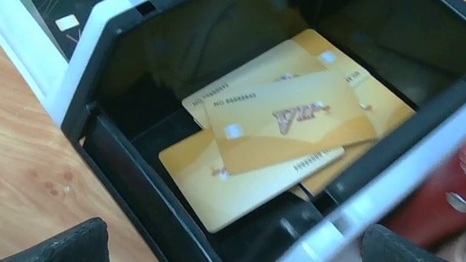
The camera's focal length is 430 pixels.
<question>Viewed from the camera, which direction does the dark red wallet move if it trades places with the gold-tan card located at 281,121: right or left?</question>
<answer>left</answer>
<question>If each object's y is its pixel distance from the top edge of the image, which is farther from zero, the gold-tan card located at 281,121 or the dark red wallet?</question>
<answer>the dark red wallet</answer>
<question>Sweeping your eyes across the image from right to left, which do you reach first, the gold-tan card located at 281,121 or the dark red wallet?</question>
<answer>the dark red wallet</answer>
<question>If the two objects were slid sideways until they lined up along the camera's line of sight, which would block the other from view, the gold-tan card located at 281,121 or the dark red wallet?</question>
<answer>the dark red wallet</answer>
